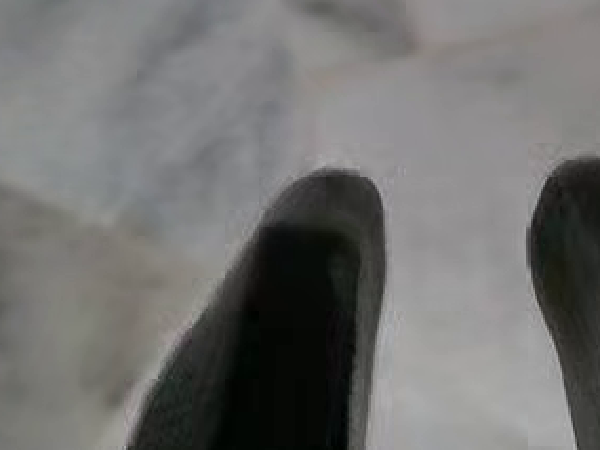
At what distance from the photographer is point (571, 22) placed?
62.3 cm

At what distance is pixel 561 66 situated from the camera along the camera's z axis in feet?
2.067

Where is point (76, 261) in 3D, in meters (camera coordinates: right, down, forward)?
(-0.201, 0.032, 0.821)

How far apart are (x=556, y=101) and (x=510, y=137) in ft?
0.147

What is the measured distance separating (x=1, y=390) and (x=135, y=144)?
0.955 feet

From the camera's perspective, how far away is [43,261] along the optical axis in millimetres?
837

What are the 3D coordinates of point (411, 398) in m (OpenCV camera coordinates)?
(0.092, 0.141, 0.712)

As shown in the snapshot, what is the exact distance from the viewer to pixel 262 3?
70.3 cm

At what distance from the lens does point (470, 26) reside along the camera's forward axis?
0.649m

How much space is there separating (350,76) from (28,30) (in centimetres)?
31.7

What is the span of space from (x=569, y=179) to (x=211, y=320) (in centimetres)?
4.4

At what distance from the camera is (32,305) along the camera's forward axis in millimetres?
851

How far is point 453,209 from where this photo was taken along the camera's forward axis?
2.211 ft

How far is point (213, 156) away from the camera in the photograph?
739 millimetres

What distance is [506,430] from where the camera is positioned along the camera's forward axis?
690mm

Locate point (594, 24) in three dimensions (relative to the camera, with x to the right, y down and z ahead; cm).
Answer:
(22.2, -15.1, 61.7)

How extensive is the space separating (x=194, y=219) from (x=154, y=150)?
0.070 meters
